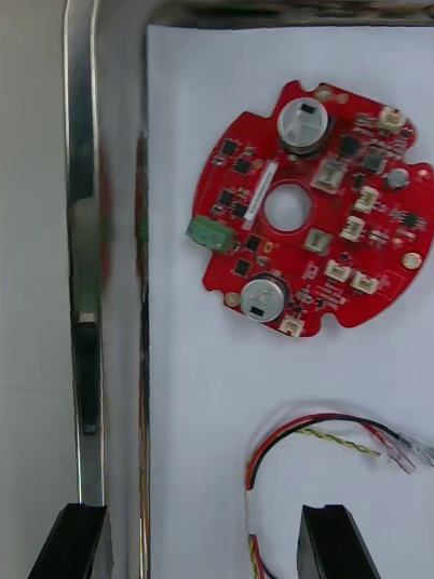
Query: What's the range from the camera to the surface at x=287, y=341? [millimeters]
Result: 182 mm
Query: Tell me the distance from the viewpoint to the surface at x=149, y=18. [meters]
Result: 0.161 m
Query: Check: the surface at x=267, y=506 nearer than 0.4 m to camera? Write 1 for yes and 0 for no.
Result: 1
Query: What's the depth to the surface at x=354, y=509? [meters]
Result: 0.193 m
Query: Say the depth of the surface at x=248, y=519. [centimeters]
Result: 19.8 cm
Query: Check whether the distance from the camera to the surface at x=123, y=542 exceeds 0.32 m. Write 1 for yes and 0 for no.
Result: 0
